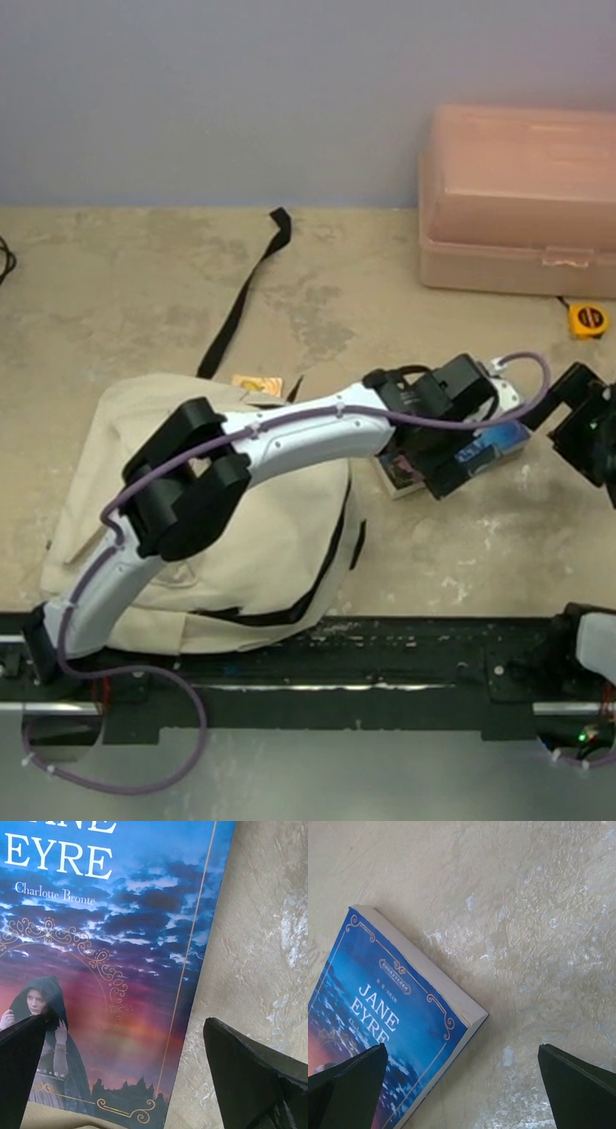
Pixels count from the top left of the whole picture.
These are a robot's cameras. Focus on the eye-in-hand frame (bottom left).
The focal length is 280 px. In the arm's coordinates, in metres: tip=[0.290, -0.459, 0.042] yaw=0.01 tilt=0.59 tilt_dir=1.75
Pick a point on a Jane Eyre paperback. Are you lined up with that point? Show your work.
Jane Eyre paperback: at (67, 936)
Where the gripper would land: (123, 1021)
Offset right in the image ≈ -0.028 m
Offset up in the image ≈ 0.045 m
Image right, in the arm's axes = (cos(yaw), sin(yaw)) = (cos(0.01), sin(0.01)) = (1.000, 0.010)
Image up, in the arm's axes = (-sin(yaw), cos(yaw)) = (-0.010, 1.000)
Move = offset right · image right + offset up · image up = -0.028 · (1.000, 0.010) + 0.045 · (-0.010, 1.000) = (-0.028, 0.045) m
Goal = tip + move = (0.290, -0.459) + (-0.028, 0.045) = (0.262, -0.414) m
Length of the move = √((-0.028)² + 0.045²) = 0.053 m
Lined up (within 0.02 m)? 0.053 ≥ 0.02, so no
